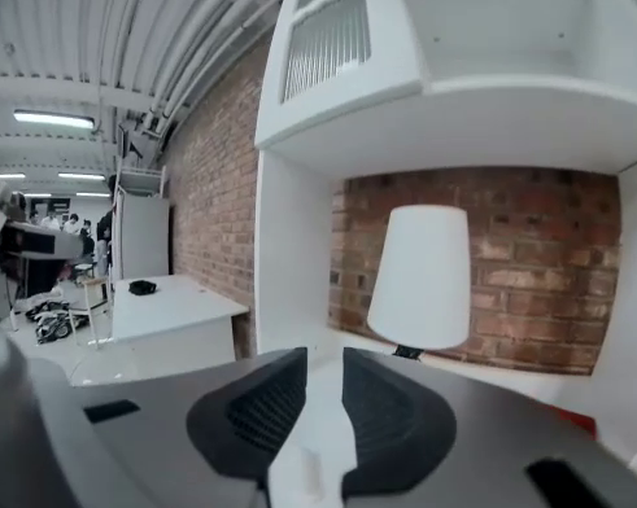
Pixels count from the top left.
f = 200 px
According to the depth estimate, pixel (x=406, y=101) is 19.3 centimeters from the camera.
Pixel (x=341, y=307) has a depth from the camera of 62.2 centimeters.
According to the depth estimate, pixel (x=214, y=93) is 132.0 centimeters from the camera.
